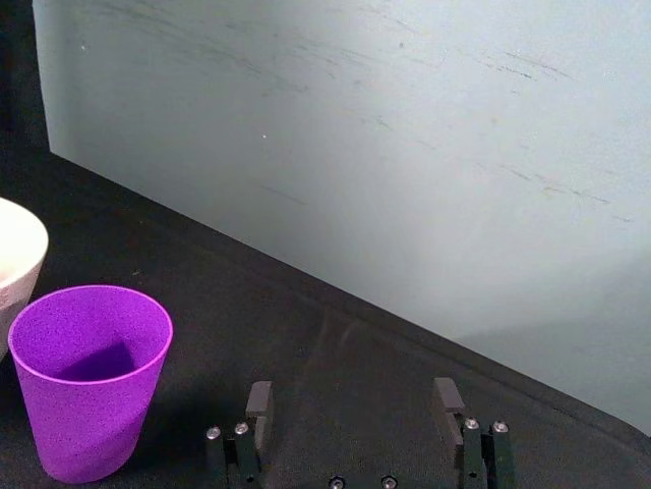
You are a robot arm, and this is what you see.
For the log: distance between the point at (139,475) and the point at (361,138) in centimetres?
56.4 centimetres.
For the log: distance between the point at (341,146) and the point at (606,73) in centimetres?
38.6 centimetres.
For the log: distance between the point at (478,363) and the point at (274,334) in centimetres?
20.5 centimetres.
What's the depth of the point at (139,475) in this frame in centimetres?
22.4 centimetres.
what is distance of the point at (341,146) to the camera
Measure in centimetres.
68.3 centimetres.
